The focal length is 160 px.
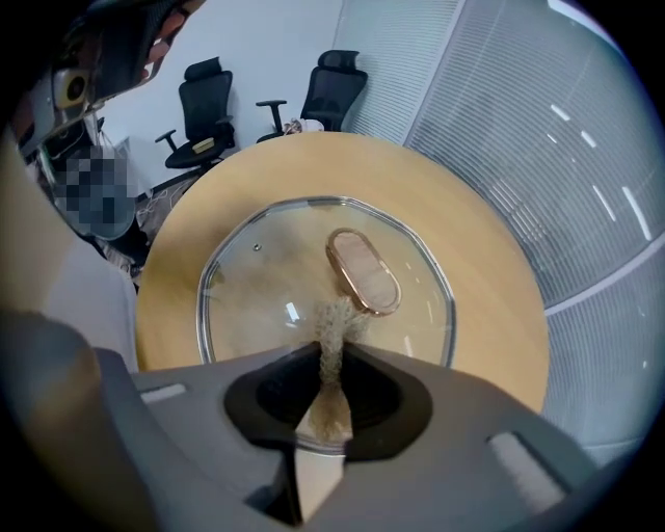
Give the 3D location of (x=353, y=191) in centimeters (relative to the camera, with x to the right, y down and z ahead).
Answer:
(3.8, -13.6, 27.6)

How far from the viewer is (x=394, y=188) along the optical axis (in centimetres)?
31.2

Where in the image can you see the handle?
[364,271]

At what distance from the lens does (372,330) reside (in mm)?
161

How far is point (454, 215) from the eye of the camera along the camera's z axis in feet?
1.049

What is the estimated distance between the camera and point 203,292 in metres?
0.141

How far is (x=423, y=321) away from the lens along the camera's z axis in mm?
175

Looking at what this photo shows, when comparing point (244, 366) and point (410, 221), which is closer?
point (244, 366)

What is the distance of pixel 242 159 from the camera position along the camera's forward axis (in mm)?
282

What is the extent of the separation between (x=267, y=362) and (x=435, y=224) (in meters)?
0.344

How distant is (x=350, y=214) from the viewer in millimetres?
236

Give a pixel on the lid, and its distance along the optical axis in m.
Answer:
[260, 295], 0.157 m

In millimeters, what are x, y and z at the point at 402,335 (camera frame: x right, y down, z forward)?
(80, 81, 163)

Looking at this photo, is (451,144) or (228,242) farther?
(451,144)

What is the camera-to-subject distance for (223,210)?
204 millimetres

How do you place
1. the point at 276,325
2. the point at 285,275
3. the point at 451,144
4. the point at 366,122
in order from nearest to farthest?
the point at 276,325 < the point at 285,275 < the point at 451,144 < the point at 366,122

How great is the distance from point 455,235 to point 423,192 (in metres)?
0.134

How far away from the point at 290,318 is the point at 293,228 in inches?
4.62

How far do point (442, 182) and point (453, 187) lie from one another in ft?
0.184
